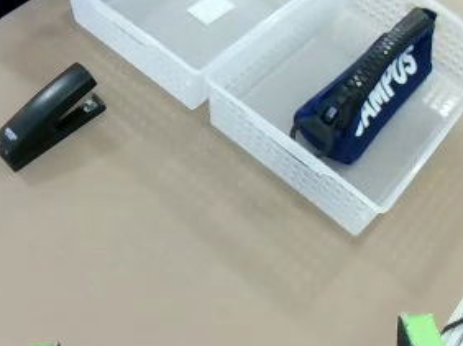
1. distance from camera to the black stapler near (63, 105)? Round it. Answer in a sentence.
Its depth is about 57 cm.
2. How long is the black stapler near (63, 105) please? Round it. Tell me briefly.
Around 12 cm, longest side.
